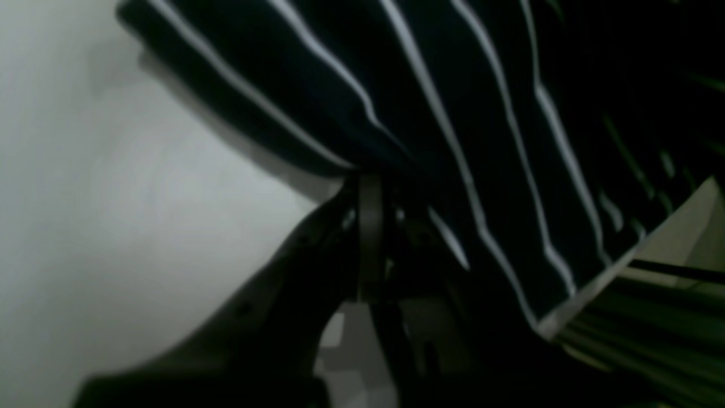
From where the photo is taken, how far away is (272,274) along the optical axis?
0.070 meters

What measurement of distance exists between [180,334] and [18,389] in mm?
55

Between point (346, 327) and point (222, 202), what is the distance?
0.238ft

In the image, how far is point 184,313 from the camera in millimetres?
115

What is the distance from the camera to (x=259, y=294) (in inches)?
2.56

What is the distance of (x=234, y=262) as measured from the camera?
0.119m

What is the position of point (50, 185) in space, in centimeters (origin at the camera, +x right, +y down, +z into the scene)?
(-10.9, -0.7, 10.4)

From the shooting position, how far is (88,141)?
10.6 centimetres

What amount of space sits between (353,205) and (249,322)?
0.050 meters

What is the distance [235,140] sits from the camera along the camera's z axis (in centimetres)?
11.7

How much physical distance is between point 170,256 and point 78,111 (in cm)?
5.9

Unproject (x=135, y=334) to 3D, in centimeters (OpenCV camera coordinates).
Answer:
(-8.6, 4.7, 11.2)

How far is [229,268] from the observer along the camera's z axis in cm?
11.8

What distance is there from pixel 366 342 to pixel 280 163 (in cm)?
8.5

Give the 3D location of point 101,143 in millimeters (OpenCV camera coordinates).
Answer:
(-94, -22, 107)

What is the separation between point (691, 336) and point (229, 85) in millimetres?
304

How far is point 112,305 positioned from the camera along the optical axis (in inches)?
4.33

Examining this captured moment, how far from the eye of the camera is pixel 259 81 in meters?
0.104
